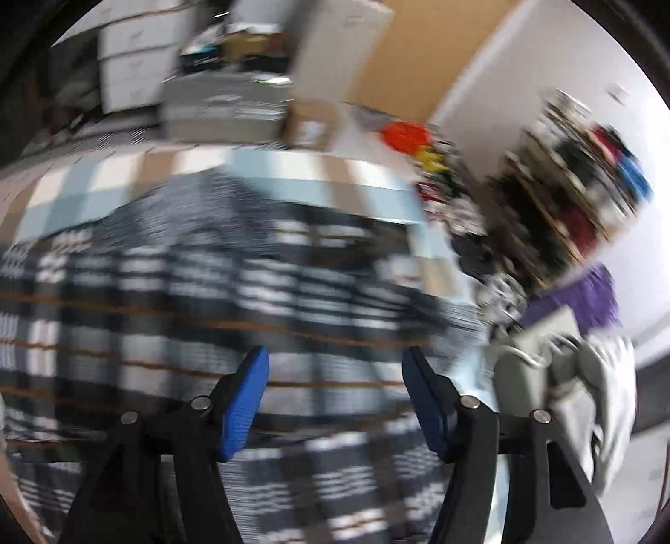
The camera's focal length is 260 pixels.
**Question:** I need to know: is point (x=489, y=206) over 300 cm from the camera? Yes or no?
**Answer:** No

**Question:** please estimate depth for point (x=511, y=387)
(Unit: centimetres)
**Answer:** 25 cm

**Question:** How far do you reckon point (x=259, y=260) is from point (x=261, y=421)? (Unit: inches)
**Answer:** 5 in

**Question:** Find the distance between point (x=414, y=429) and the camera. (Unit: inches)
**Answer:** 7 in

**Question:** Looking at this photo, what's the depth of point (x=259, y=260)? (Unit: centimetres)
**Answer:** 20 cm

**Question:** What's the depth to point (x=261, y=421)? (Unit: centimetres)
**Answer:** 15 cm

